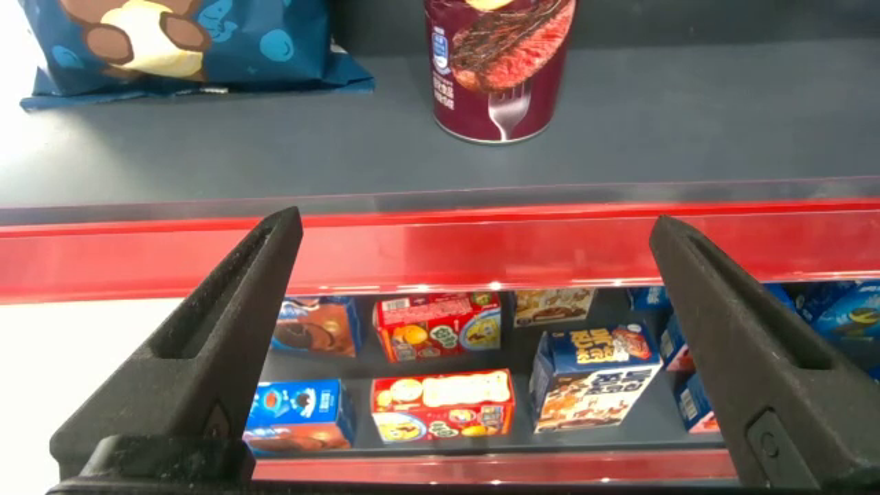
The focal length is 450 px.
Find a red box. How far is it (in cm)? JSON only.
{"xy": [457, 404], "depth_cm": 44.9}
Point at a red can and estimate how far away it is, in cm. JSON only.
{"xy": [499, 39], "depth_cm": 18.5}
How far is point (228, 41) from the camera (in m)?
0.22
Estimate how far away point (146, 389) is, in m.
0.07
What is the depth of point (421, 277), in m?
0.21
